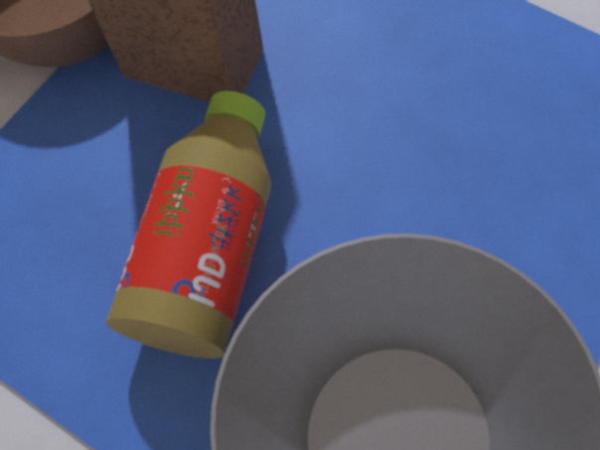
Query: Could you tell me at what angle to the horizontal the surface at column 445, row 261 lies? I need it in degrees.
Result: 65°
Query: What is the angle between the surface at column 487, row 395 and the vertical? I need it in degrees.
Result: 33°
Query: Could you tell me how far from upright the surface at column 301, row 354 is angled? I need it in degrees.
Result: 31°
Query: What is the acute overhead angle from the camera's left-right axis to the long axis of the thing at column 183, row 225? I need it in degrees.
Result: 77°
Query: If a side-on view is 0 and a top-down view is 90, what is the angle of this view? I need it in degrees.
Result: 66°
